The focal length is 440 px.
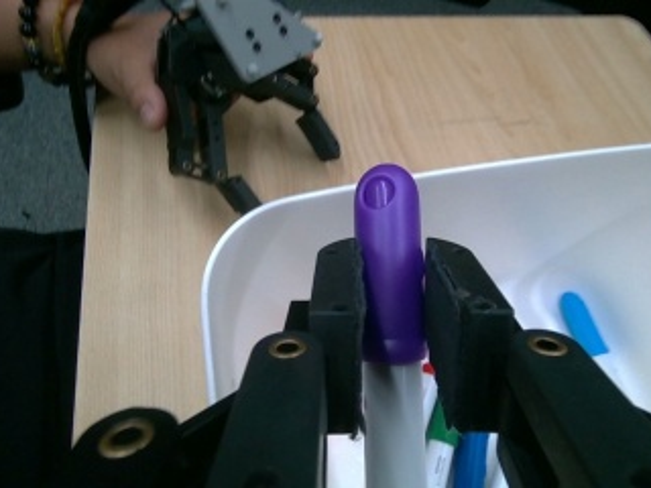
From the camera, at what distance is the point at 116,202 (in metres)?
0.323

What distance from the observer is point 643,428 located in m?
0.049

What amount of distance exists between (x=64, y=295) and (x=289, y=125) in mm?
221

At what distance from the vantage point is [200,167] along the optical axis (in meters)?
0.284

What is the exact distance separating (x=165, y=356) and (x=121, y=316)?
4.0 centimetres

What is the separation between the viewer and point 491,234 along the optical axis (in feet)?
0.759

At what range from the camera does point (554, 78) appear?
0.440 metres

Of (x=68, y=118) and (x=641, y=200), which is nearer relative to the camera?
(x=641, y=200)

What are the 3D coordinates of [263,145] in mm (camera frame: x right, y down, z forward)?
(-49, -80, 362)

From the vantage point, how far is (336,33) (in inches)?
17.36

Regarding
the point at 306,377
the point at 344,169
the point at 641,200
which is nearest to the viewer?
the point at 306,377

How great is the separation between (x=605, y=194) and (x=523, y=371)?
0.202 m

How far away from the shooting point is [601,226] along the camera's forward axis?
250mm

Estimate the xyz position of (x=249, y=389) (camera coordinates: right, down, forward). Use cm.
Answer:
(-1.0, 1.9, 6.0)

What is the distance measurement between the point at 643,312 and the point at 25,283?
425 millimetres

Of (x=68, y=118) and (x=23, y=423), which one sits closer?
(x=23, y=423)

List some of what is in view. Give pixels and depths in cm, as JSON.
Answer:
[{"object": "white bin", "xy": [232, 253], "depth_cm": 15.5}, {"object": "purple-capped marker", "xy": [389, 253], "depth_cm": 9.7}]

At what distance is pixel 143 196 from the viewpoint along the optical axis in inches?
12.89
